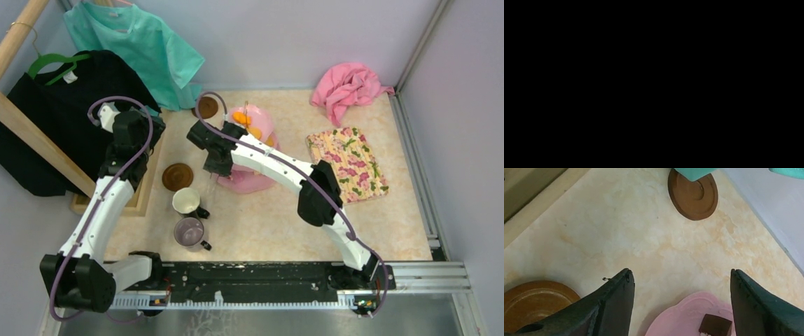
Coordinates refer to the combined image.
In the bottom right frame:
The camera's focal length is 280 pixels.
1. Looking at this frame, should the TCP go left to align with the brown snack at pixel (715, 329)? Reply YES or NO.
NO
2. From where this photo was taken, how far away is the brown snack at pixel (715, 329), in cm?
43.5
